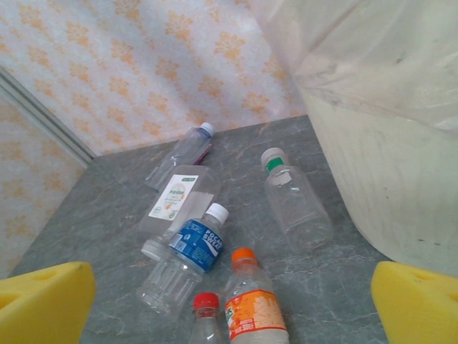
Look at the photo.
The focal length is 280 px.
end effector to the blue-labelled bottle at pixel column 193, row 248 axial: 21.1 cm
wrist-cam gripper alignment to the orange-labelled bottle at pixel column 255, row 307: right: 2.3 cm; down: 17.6 cm
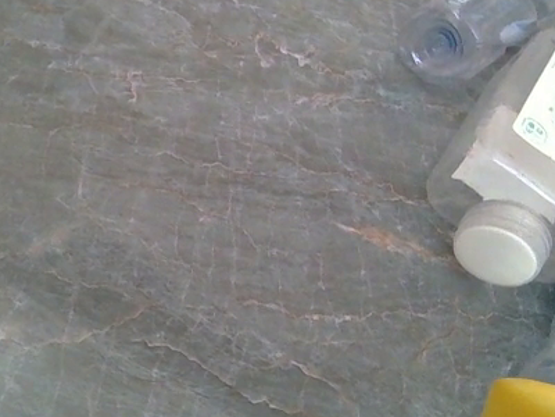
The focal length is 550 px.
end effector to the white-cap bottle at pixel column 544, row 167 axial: 17.6 cm
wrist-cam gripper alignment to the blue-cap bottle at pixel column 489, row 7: right: 16.3 cm; up: 3.6 cm
